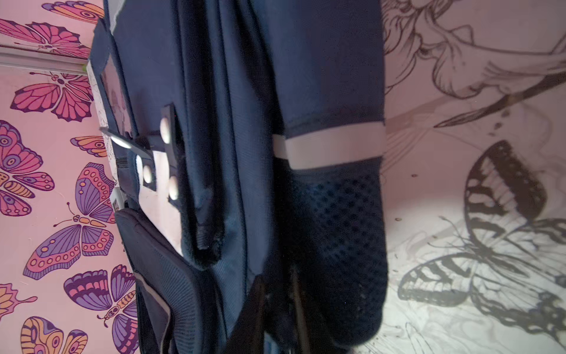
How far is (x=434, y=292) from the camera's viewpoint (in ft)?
0.355

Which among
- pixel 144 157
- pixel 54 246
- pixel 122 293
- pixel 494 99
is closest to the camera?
pixel 494 99

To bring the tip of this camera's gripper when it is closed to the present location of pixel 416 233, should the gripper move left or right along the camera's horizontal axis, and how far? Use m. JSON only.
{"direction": "right", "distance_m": 0.076}

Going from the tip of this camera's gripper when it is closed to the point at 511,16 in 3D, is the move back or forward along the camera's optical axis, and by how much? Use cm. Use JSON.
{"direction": "back", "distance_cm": 1.9}

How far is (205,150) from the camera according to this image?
9.6 centimetres

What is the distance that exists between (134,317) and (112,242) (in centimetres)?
25.7

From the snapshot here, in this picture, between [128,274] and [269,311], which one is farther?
[128,274]

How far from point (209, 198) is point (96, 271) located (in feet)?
2.488

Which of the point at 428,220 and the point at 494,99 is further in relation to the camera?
the point at 428,220

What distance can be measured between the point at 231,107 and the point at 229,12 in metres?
0.034

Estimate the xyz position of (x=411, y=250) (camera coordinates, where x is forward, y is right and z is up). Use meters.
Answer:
(0.111, 0.075, -0.041)

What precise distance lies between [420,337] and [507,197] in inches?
3.47

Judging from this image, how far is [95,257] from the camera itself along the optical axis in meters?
0.596

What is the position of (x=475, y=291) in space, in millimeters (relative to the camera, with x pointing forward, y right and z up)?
(97, 96, -54)

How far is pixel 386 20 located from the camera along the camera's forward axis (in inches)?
3.90

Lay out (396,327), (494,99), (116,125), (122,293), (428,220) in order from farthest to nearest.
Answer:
(122,293) → (116,125) → (396,327) → (428,220) → (494,99)

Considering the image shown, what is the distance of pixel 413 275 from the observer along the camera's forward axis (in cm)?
11.3

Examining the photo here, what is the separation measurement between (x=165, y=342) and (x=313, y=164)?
0.241m

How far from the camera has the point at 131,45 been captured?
0.154 m

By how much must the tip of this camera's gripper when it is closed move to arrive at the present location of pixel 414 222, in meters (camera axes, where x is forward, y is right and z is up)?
(0.013, 0.075, 0.025)

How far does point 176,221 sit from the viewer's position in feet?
0.394

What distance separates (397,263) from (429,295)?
0.065ft

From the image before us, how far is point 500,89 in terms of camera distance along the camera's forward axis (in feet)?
0.262

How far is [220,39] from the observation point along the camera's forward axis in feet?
0.281

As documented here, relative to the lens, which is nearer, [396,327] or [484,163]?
[484,163]

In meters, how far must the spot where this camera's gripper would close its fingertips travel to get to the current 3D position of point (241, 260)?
0.020

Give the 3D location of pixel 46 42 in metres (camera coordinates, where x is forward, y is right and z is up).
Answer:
(0.462, -0.537, 0.281)
